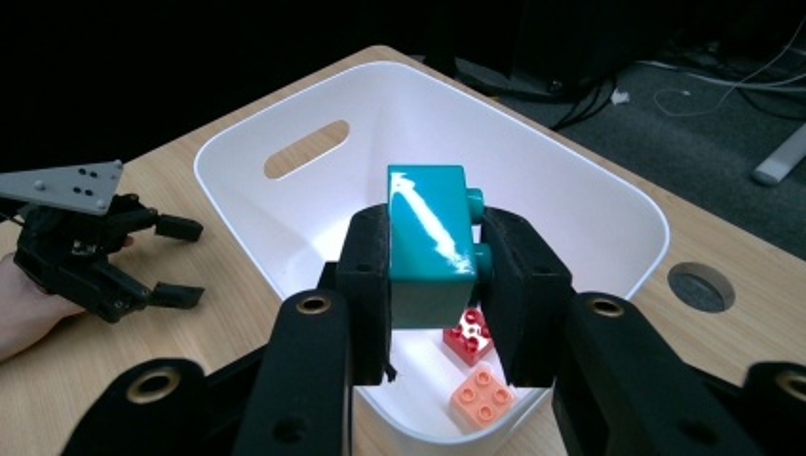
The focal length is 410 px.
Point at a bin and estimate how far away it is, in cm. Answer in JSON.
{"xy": [238, 187], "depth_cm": 31.7}
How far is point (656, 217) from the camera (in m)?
0.215
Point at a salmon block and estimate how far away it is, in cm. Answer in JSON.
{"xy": [483, 398], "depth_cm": 28.1}
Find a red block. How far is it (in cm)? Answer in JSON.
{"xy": [466, 337], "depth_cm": 30.8}
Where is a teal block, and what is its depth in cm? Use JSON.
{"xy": [428, 244], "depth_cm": 9.9}
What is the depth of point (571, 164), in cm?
25.2
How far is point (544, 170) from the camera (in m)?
0.271
